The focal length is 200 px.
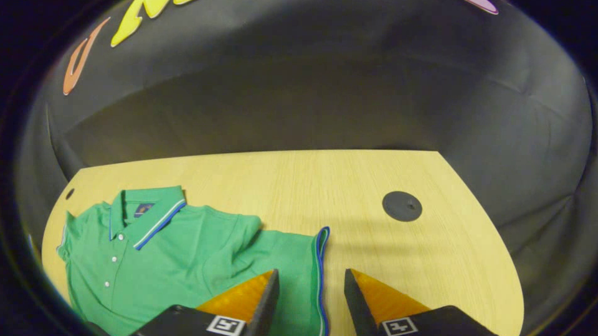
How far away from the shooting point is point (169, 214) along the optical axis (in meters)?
0.22

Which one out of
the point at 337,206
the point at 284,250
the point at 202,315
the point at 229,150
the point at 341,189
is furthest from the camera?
the point at 229,150

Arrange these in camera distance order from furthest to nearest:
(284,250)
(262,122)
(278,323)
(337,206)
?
(262,122), (337,206), (284,250), (278,323)

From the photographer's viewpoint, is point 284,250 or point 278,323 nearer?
point 278,323

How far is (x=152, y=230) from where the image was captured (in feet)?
0.64

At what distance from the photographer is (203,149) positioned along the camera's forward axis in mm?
343

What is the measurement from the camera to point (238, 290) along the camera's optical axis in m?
0.10

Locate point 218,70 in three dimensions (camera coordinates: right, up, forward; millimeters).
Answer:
(-110, 151, 224)

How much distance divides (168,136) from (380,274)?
0.41 metres

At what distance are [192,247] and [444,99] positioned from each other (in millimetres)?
418

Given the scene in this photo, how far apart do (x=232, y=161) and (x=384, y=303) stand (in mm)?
316

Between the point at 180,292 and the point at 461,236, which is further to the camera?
the point at 461,236

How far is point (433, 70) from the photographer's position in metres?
0.20

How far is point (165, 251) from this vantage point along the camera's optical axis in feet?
0.56

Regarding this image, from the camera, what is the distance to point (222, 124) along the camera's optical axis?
0.985 ft

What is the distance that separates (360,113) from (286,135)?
4.88 inches

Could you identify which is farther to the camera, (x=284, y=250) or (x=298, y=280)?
(x=284, y=250)

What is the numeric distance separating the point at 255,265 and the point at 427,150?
14.33 inches

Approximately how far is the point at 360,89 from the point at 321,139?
0.379ft

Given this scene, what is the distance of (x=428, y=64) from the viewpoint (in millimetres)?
197

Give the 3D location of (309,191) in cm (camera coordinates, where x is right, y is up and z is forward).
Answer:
(1.3, -3.4, 25.5)

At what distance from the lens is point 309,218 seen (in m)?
0.22

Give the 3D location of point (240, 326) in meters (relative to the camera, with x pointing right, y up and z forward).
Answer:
(-0.028, -0.076, 0.056)
